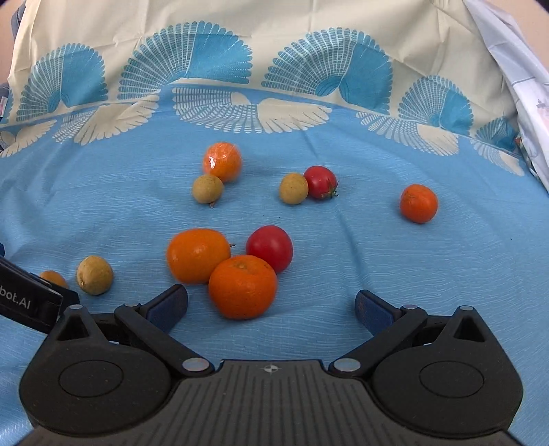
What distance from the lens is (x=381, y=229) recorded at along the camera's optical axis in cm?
19.5

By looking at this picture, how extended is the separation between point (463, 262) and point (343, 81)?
0.370 m

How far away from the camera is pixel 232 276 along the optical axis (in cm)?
12.6

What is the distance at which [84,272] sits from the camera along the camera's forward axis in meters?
0.124

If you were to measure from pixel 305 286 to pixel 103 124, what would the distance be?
402 mm

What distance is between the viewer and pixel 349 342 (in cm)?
12.0

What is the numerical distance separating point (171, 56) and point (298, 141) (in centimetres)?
29.7

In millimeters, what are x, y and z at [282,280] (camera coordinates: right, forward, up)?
(6, 151, -30)

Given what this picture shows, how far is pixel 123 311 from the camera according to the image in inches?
3.12

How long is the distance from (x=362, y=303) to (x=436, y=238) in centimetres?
12.0

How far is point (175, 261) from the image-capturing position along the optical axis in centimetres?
13.7

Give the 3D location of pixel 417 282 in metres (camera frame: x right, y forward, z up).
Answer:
(0.098, 0.153, -0.036)

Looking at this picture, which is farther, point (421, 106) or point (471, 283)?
point (421, 106)

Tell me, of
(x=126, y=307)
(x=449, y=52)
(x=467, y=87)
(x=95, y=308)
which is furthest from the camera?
(x=467, y=87)

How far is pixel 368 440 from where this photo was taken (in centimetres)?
3.3

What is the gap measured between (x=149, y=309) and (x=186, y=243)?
0.055 meters

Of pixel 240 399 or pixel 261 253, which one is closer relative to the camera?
pixel 240 399

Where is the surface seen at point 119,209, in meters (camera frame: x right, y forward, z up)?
(-0.130, 0.191, 0.018)

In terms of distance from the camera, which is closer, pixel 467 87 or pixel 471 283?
pixel 471 283

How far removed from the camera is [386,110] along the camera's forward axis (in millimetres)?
445

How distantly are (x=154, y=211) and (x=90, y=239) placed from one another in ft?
0.195

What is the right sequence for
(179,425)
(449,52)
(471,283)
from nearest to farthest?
(179,425) < (471,283) < (449,52)

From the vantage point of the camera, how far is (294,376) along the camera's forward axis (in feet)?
0.177
